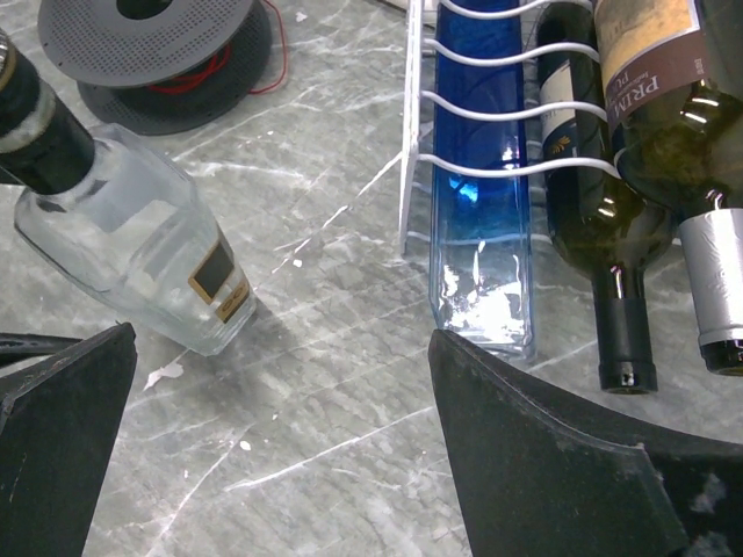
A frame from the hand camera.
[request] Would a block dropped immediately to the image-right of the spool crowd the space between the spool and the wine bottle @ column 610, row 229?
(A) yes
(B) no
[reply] A
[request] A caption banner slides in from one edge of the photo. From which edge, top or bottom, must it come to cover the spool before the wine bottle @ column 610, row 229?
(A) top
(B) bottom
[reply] A
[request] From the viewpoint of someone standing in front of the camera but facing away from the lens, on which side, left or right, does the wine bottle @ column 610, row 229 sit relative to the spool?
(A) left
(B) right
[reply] B
